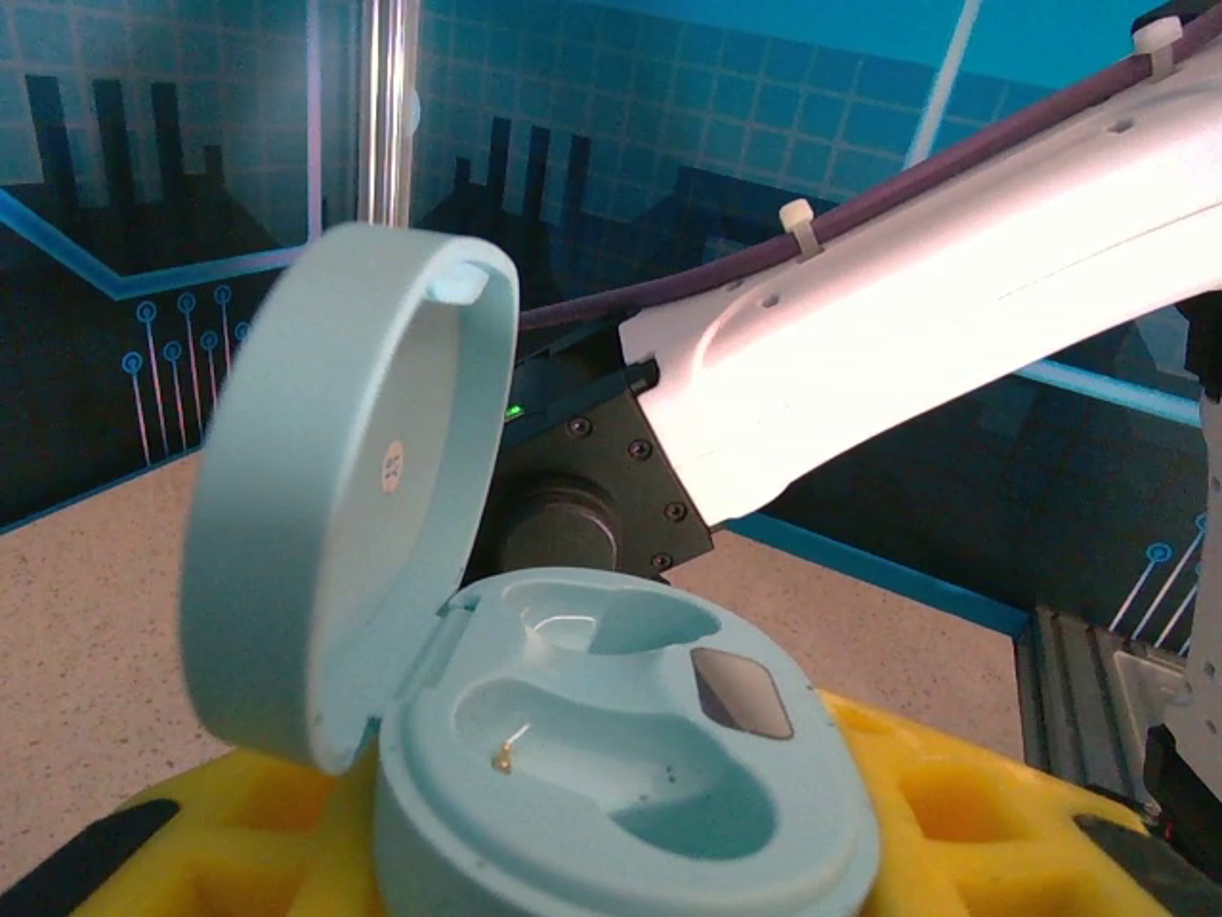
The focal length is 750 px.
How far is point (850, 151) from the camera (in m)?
0.599
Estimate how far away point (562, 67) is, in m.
0.667
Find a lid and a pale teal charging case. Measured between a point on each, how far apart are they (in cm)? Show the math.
Lid: at (354, 430), depth: about 5.9 cm
Pale teal charging case: at (600, 746), depth: about 7.3 cm
Offset across the image: about 3.6 cm
Depth offset = 7.3 - 5.9 = 1.4 cm
Total distance = sqrt(offset across the image^2 + depth offset^2) = sqrt(3.6^2 + 1.4^2) = 3.9 cm
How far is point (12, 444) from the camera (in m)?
0.539
